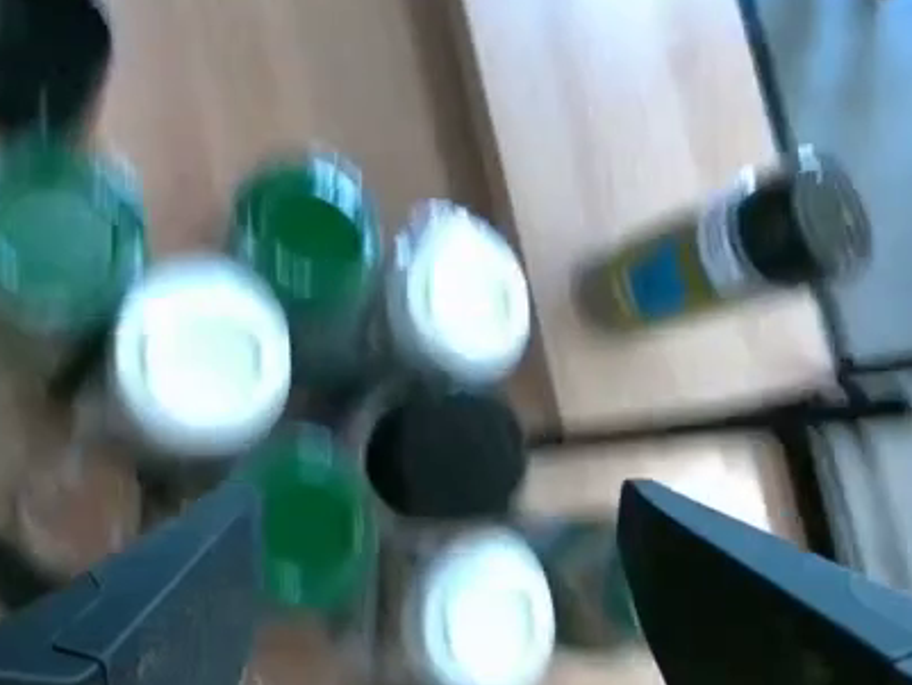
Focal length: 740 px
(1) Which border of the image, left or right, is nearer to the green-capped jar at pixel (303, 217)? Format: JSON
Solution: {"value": "left"}
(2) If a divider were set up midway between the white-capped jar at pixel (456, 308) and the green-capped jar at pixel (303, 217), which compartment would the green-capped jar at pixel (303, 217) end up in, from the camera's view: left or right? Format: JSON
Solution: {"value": "left"}
